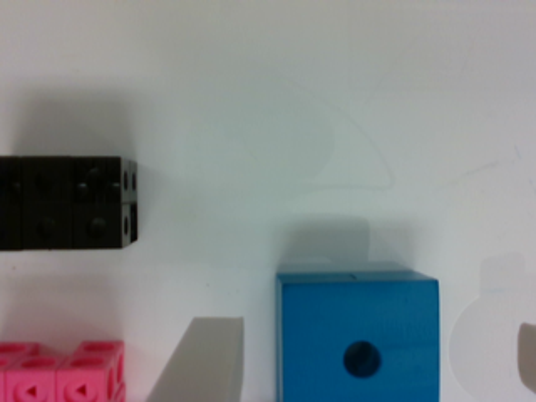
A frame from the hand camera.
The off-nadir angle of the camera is 5°.
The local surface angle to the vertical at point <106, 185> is 81°.
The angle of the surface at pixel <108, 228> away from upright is 84°.
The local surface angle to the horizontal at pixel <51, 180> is 1°.
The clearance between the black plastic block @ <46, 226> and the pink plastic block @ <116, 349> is 5 centimetres.
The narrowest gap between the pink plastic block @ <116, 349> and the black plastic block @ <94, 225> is 5 centimetres.
